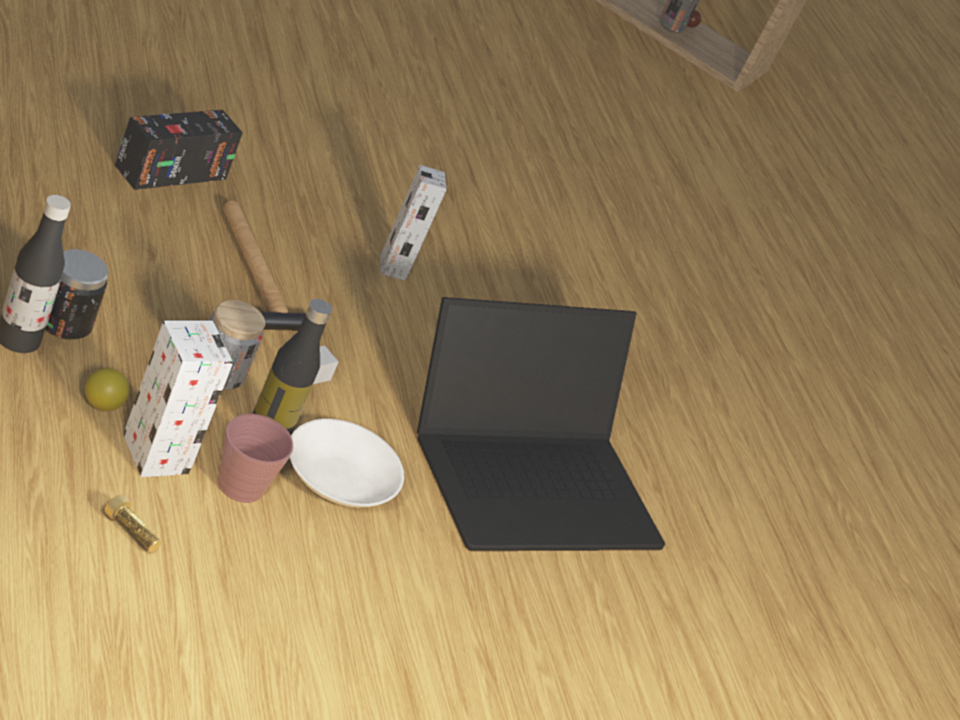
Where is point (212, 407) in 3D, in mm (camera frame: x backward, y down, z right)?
(-2254, 60, -336)

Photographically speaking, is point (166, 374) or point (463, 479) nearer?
point (166, 374)

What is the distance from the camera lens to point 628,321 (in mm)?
2659

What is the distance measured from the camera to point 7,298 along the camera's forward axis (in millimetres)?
2345

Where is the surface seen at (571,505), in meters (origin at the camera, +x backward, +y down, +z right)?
(-2.554, 0.207, 0.130)

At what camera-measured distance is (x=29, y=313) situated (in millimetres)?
2338

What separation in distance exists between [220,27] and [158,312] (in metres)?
0.861

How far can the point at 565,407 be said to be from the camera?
8.701 ft

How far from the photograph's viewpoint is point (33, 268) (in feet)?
7.533

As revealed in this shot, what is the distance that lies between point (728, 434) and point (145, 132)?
102.3 cm

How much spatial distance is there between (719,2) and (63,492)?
2.460 meters

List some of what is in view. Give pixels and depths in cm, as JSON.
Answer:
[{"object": "bottle", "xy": [35, 281], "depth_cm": 230.7}, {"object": "jar", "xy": [78, 295], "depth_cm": 238.1}]

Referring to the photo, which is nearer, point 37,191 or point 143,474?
point 143,474

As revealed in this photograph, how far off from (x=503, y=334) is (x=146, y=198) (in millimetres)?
612

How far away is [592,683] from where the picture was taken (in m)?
2.313

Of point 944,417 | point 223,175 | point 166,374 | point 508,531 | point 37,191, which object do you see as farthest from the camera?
point 944,417

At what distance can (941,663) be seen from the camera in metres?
2.619

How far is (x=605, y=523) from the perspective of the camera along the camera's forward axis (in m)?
2.552
